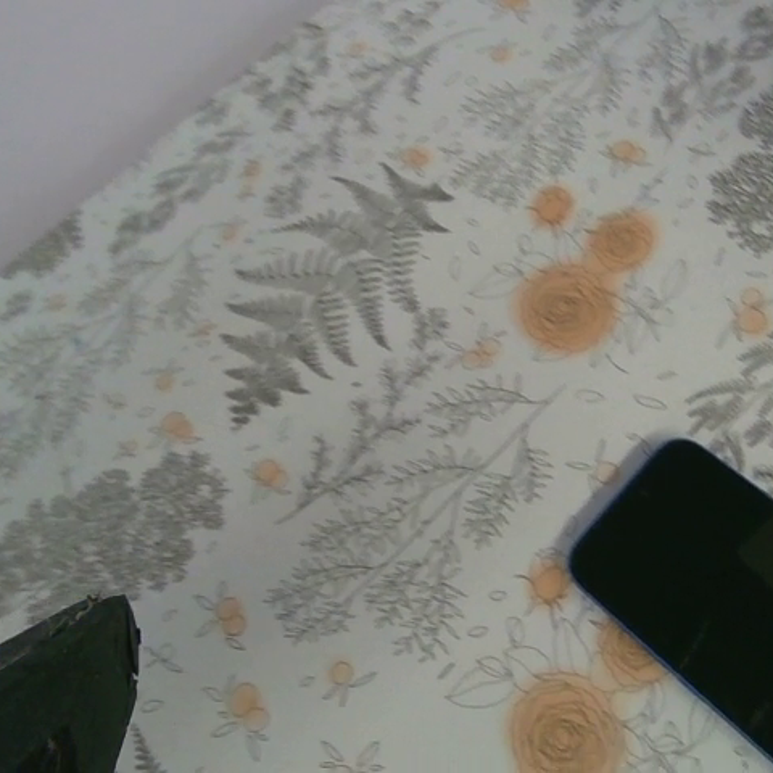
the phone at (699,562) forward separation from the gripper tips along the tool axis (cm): 12.9
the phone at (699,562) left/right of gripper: right
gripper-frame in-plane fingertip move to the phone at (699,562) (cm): right 8.7; down 9.2
